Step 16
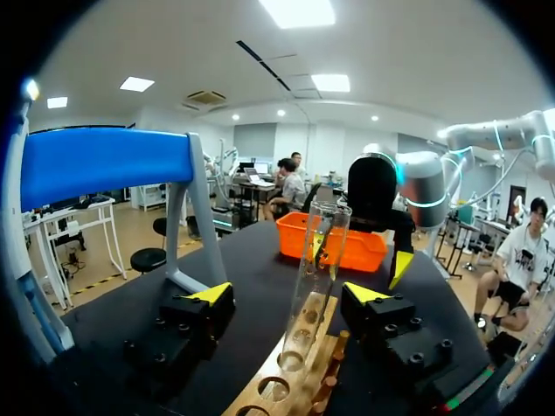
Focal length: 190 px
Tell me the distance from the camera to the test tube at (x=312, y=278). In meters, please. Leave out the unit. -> 0.09
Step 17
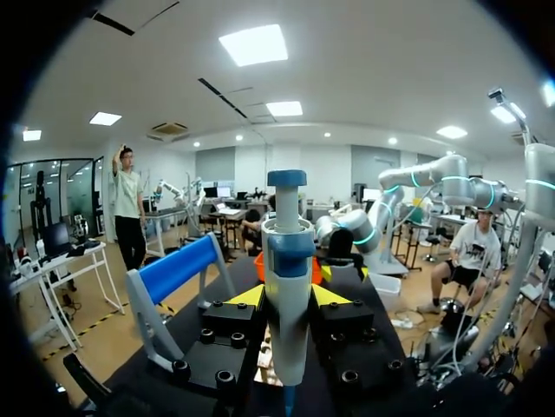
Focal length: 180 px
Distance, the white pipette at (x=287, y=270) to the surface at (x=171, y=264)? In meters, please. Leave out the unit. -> 0.34
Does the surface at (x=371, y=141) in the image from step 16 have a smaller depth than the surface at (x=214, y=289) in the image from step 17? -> no
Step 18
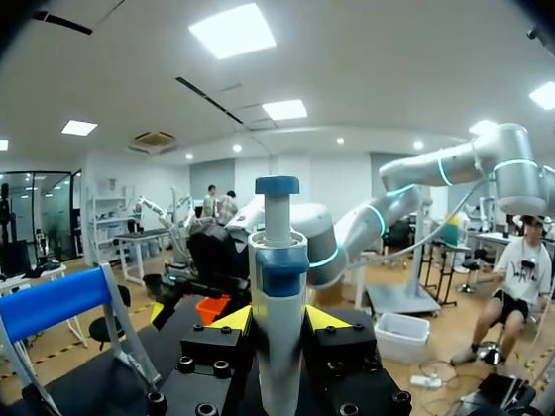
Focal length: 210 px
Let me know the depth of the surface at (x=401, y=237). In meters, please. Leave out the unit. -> 3.36
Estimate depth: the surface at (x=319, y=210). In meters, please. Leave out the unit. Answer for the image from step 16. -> 0.08
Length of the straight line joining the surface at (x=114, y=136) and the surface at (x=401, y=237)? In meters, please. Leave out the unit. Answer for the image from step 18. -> 5.70
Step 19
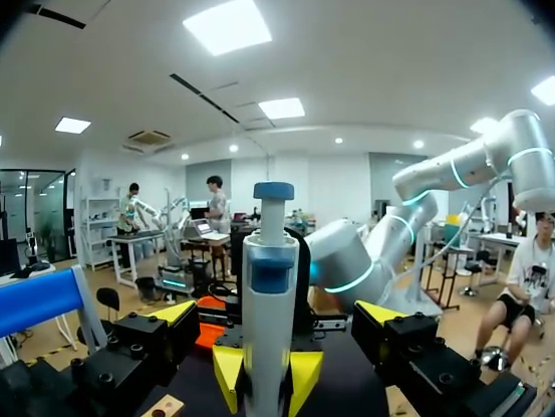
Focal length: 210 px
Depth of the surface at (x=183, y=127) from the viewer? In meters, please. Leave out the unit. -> 3.41
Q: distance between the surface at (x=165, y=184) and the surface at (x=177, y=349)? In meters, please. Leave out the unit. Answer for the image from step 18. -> 5.90
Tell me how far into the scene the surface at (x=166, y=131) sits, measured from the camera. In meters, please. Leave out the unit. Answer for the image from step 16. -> 3.85
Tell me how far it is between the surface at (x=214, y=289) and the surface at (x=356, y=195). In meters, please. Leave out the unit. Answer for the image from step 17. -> 5.24
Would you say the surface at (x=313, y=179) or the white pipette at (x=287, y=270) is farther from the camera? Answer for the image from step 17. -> surface at (x=313, y=179)
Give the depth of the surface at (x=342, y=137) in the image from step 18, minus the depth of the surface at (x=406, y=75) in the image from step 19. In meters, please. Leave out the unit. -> 2.34
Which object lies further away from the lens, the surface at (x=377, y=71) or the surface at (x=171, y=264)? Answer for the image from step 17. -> surface at (x=377, y=71)
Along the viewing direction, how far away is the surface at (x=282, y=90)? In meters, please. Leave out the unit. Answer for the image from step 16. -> 3.16
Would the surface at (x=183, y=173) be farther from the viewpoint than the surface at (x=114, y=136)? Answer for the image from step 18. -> yes
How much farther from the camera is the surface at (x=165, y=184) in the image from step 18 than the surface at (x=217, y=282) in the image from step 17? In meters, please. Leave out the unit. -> 4.72
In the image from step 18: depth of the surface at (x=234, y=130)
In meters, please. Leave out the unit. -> 3.91
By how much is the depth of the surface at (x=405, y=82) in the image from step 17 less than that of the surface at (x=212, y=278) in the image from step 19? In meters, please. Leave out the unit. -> 1.30
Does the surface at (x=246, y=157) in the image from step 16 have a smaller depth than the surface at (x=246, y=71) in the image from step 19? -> no
